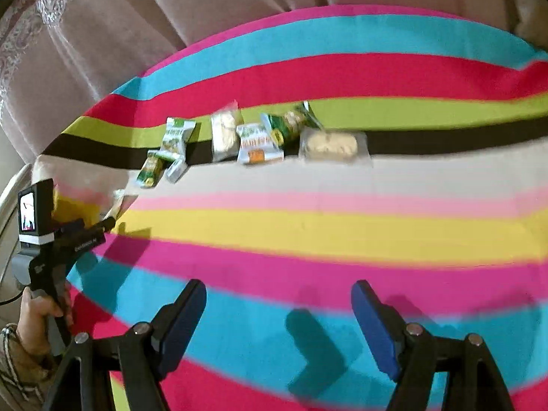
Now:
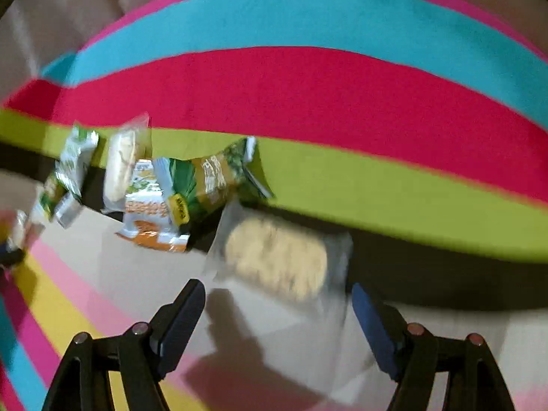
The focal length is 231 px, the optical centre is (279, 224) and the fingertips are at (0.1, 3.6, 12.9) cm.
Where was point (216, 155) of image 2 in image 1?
[290, 111]
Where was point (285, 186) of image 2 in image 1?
[328, 119]
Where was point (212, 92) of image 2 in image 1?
[278, 83]
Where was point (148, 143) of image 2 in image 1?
[240, 117]
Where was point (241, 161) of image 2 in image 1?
[305, 110]
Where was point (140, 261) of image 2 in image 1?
[254, 171]
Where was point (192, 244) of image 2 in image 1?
[286, 155]
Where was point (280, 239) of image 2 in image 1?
[331, 139]
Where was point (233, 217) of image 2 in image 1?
[308, 133]
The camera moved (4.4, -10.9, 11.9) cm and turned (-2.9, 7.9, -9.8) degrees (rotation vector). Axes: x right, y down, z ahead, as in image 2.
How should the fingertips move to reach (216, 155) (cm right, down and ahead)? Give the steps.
Match in image 1: (290, 111)
Lens distortion: too large to triangulate
Estimated depth ~ 13.5 cm
Right of the camera ~ -3.9 cm
Down from the camera ~ -4.2 cm
Offset = (right, down, depth) - fingertips = (-3.9, -4.2, 13.5) - (0.1, 3.6, 12.9) = (-4.0, -7.8, 0.6) cm
Between the fingers? no
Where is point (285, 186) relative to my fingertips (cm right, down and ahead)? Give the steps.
Match in image 1: (328, 119)
Lens distortion: too large to triangulate
Estimated depth ~ 14.3 cm
Right of the camera = (x - centre x) * depth / focal length = (285 - 279) * 14.3 / 231 = 0.4 cm
Down from the camera = (y - centre y) * depth / focal length = (186 - 224) * 14.3 / 231 = -2.4 cm
Offset = (right, down, depth) - fingertips = (0.4, -2.4, 14.3) - (0.1, 3.6, 12.9) = (0.3, -6.0, 1.4) cm
Between the fingers? no
